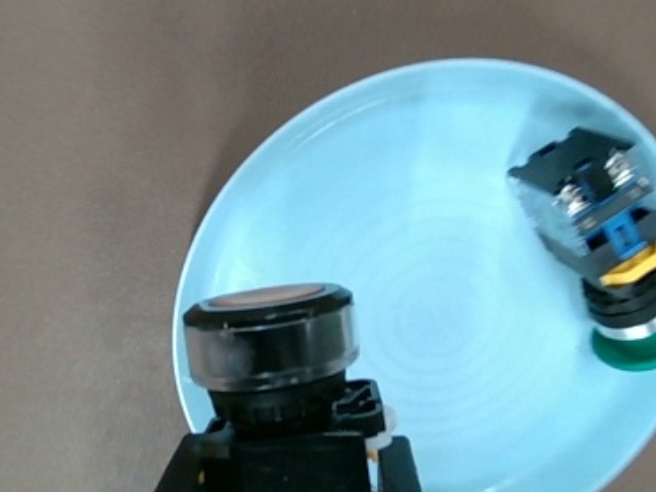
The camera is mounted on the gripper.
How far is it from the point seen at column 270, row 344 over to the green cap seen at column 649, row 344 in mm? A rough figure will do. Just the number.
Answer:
151
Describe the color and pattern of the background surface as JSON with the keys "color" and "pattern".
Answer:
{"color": "brown", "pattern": "plain"}
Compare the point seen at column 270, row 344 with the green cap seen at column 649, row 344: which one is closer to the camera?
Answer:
point seen at column 270, row 344
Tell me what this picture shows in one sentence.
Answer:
A light blue plate sits on a brown surface with a green-ended electrical component on its right side, while a black cylindrical part with a clear band is seen at the bottom near black gripper parts.
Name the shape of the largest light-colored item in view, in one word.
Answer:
Round
